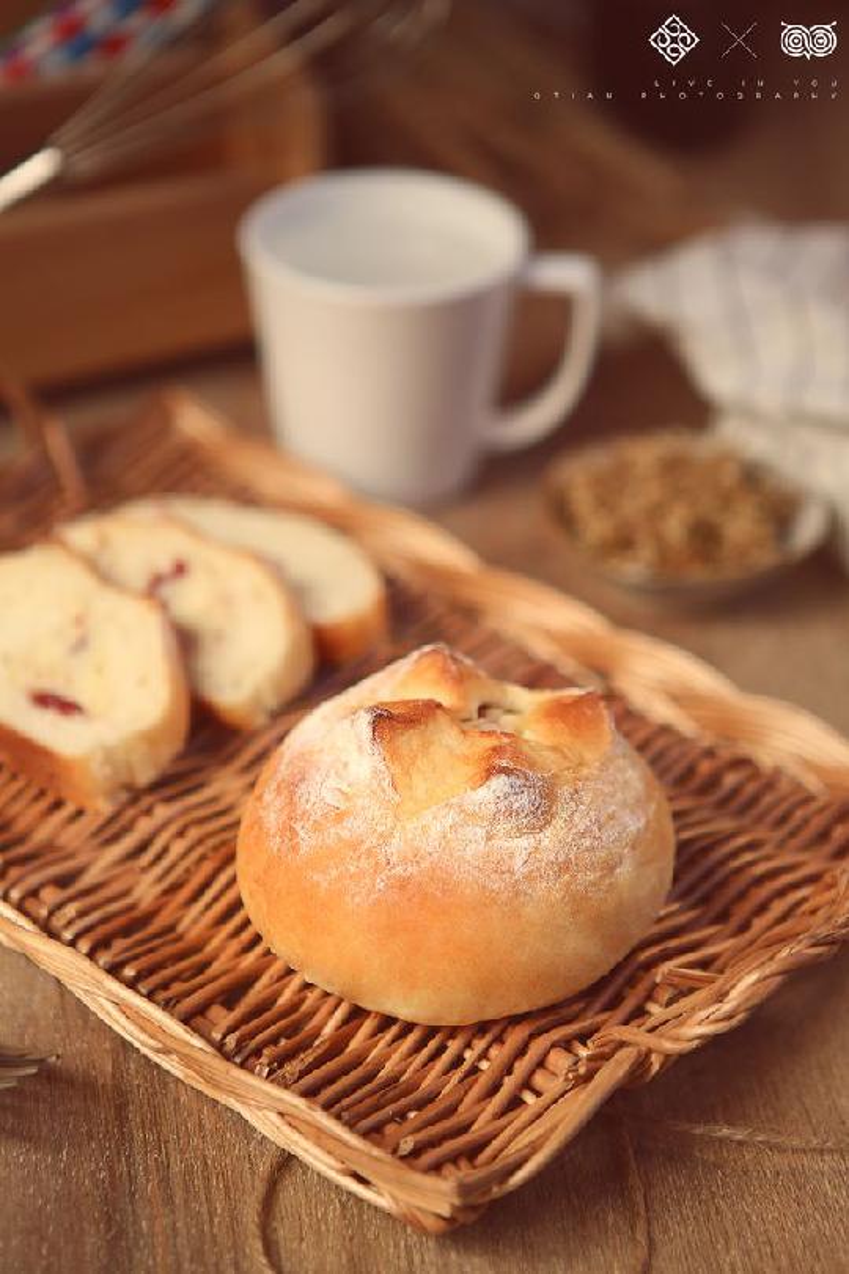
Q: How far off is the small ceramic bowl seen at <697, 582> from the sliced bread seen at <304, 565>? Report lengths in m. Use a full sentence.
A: From the sliced bread seen at <304, 565> to the small ceramic bowl seen at <697, 582> it is 0.109 metres.
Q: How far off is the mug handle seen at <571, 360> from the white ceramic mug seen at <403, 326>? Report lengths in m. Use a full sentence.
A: From the white ceramic mug seen at <403, 326> to the mug handle seen at <571, 360> it is 0.070 metres.
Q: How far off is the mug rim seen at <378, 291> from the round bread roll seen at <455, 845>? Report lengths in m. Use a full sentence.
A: From the round bread roll seen at <455, 845> to the mug rim seen at <378, 291> it is 0.203 metres.
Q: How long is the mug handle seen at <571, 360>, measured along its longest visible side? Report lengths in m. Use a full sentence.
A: The longest measurement of the mug handle seen at <571, 360> is around 0.060 metres.
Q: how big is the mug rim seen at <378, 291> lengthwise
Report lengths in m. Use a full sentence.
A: The span of the mug rim seen at <378, 291> along its longest direction is 0.085 metres.
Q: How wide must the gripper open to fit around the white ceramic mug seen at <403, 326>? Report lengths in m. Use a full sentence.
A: A gripper closing on the white ceramic mug seen at <403, 326> needs an opening of about 0.098 metres.
